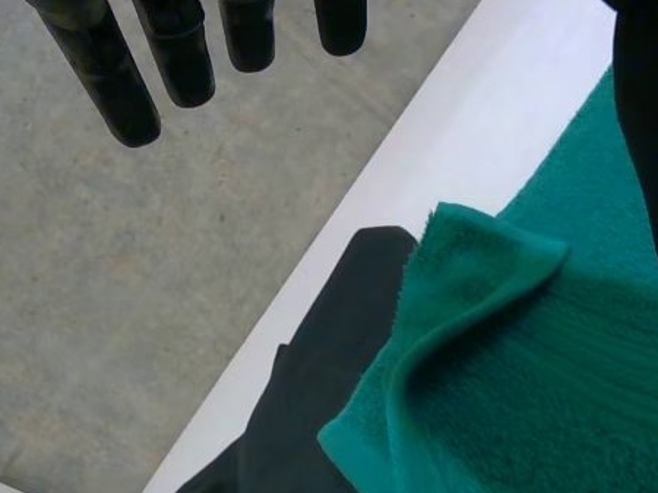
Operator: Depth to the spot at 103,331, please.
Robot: 620 mm or so.
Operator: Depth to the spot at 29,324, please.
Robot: 601 mm or so.
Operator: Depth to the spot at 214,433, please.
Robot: 558 mm or so.
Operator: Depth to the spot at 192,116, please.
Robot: 619 mm or so.
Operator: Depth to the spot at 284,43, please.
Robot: 635 mm or so.
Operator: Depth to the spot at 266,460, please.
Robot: 271 mm or so.
